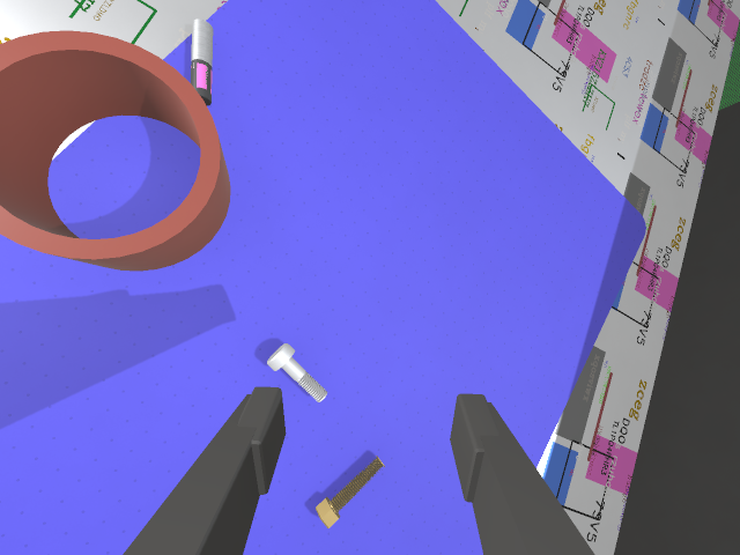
The depth of the bolt at (296, 371) is 18.3 cm.
Seen from the camera, of point (502, 103) and the battery at (201, 59) the further one is point (502, 103).
Seen from the camera, of point (75, 45) and point (199, 348) the further one is point (199, 348).
From the camera's viewpoint, the closer of point (206, 94) and point (322, 41) is point (206, 94).
A string stretched from the bolt at (296, 371) to the battery at (201, 59) would measure 17.7 cm.
From the viewpoint of this photo, point (406, 495) is 20.8 cm away.
As the crow flies, point (322, 41) to point (407, 327) is 19.2 cm.
The camera is separated from point (407, 327) by 21.7 cm.
